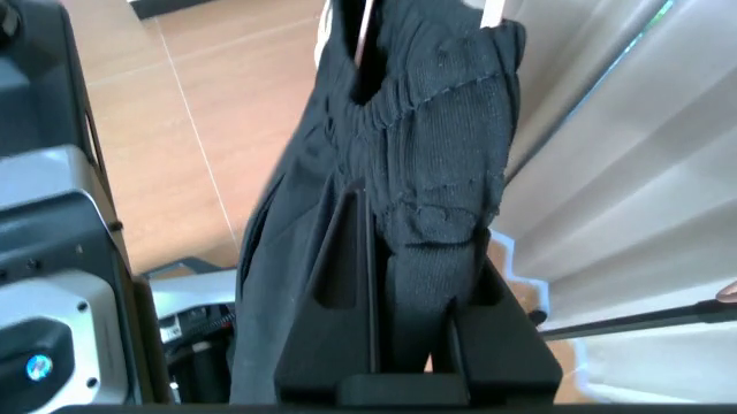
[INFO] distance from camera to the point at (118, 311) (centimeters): 33.0
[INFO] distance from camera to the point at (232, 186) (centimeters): 131.6
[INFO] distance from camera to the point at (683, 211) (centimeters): 68.5
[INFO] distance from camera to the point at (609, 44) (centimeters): 63.1
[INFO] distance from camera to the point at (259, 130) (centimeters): 141.3
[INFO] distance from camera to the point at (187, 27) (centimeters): 156.0
